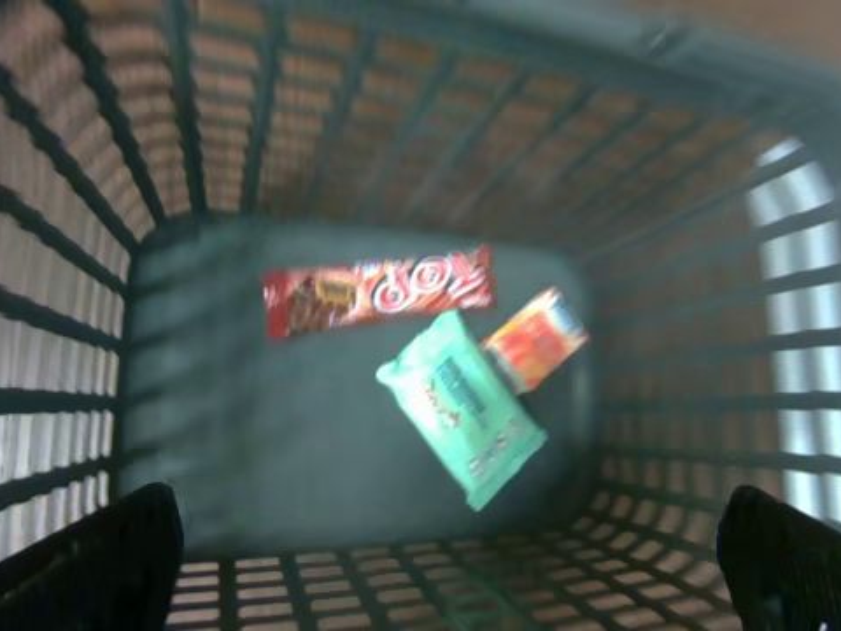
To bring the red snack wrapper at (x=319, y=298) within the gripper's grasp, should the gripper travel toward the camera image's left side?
yes
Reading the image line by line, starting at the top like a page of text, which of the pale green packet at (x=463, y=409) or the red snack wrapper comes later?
the pale green packet
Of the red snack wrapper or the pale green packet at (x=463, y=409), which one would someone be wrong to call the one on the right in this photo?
the red snack wrapper
